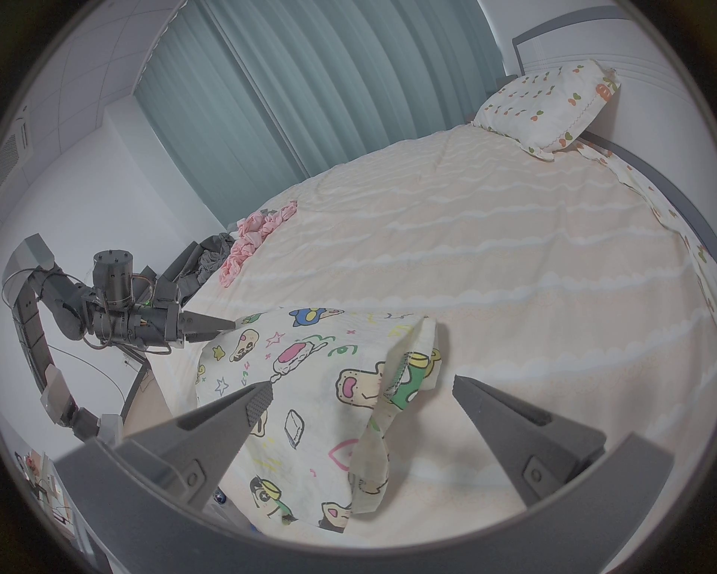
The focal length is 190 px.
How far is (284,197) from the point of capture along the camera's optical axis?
1.123 m

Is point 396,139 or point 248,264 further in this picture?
point 396,139

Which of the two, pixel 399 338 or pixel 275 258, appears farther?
pixel 275 258

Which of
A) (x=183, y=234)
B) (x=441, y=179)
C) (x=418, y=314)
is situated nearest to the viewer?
(x=418, y=314)

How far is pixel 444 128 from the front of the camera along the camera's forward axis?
39.69 inches

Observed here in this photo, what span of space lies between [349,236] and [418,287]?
0.200m

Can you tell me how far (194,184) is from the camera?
1793 mm

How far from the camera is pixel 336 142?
1.256m

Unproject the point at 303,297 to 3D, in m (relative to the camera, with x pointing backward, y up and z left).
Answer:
(-0.299, -0.016, 0.086)

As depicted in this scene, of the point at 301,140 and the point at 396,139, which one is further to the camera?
the point at 301,140

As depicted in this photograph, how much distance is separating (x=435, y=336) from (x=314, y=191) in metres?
0.869

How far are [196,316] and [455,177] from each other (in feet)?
1.741

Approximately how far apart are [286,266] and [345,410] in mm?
344

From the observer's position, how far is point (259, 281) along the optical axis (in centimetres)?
41.3

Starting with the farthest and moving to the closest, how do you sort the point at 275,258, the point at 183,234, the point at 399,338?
1. the point at 183,234
2. the point at 275,258
3. the point at 399,338

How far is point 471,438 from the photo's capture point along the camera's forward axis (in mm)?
103

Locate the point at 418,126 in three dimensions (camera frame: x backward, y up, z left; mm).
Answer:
(-1043, 1091, -412)

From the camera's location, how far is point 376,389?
11.2 cm

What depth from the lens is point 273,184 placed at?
163.9cm

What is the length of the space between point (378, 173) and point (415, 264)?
1.741ft

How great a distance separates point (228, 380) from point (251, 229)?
1.999 feet

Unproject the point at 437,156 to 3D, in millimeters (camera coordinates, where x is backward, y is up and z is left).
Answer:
(-504, 405, -246)

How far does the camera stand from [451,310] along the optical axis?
7.12 inches
